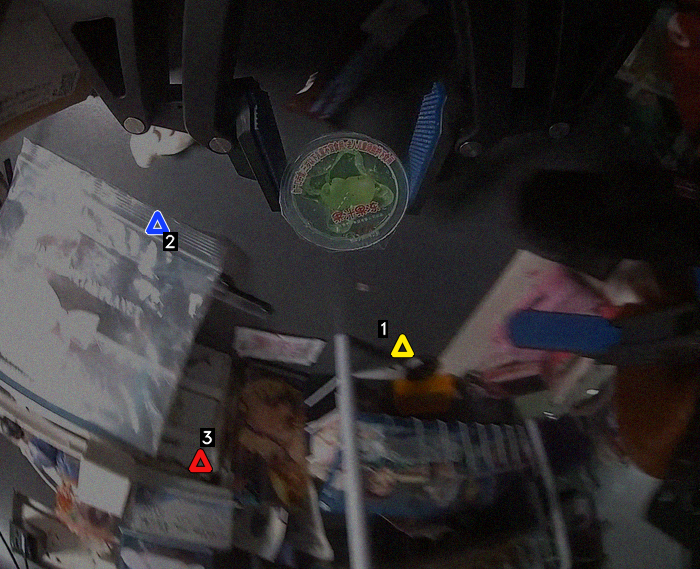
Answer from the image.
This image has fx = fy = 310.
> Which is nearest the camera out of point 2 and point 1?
Point 2 is nearer.
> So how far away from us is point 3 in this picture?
The camera is 8.3 in from point 3.
